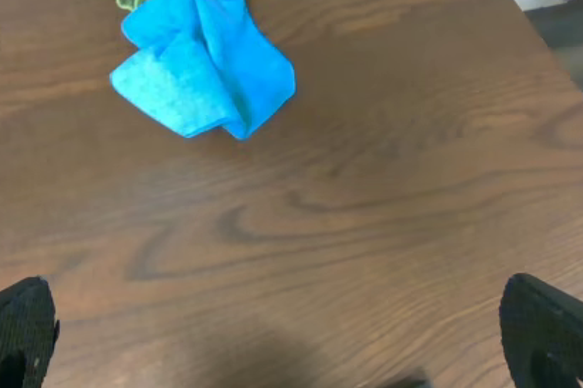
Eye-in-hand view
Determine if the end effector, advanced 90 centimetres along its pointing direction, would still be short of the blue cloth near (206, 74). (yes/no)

no

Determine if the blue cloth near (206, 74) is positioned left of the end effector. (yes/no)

yes

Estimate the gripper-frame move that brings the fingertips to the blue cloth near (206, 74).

6.8 centimetres to the left, then 6.5 centimetres down, then 39.2 centimetres forward

